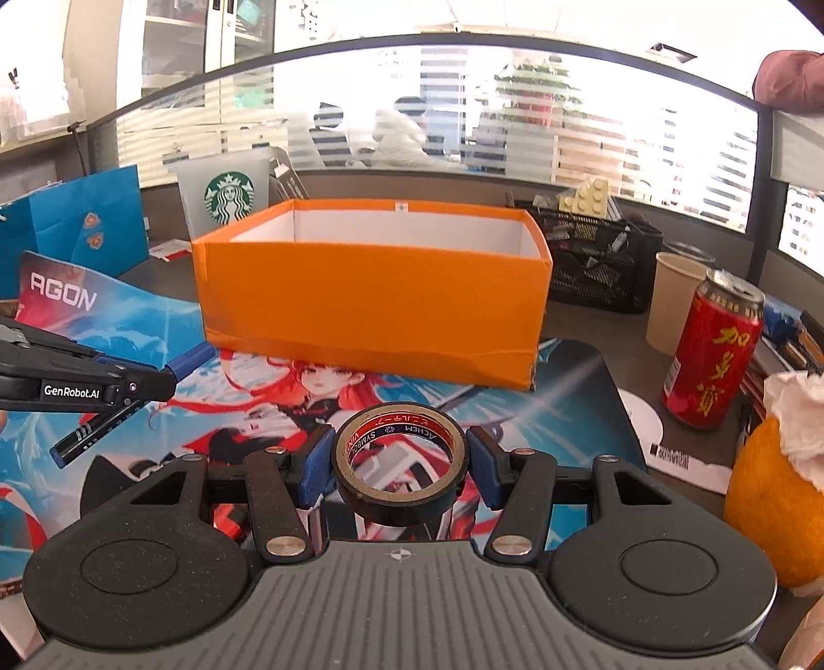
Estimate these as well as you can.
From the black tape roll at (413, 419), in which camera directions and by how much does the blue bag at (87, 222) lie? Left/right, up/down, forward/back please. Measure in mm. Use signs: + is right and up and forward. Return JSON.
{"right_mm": -513, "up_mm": 226, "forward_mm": 304}
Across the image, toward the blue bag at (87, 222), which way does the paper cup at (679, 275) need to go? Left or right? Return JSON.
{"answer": "left"}
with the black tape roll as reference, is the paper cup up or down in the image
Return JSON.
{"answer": "up"}
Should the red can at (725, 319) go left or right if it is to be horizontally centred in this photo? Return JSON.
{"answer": "left"}
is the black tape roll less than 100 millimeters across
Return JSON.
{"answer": true}
